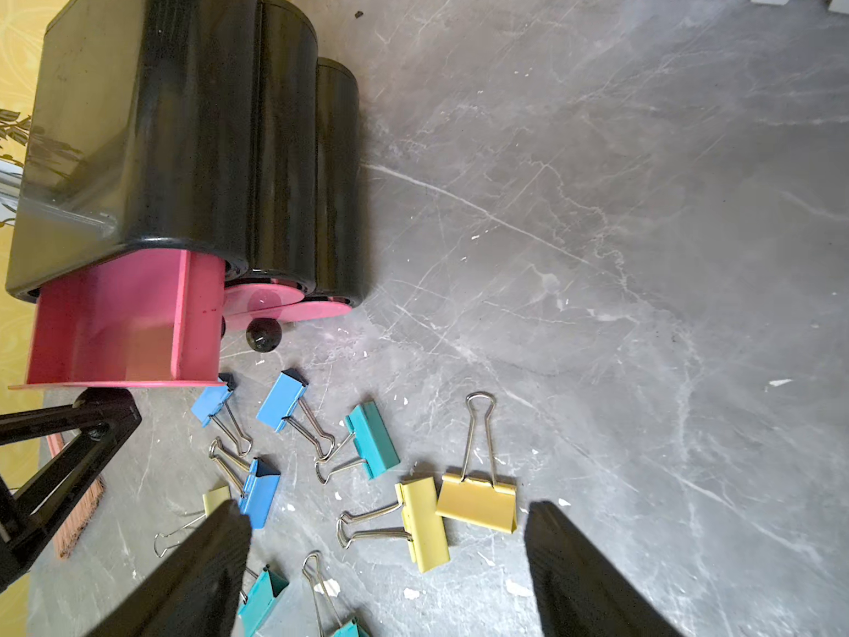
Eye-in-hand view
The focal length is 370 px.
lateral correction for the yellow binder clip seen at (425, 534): right
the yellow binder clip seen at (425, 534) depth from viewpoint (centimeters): 25.9
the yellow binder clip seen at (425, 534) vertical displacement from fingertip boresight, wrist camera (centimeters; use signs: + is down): +15.9
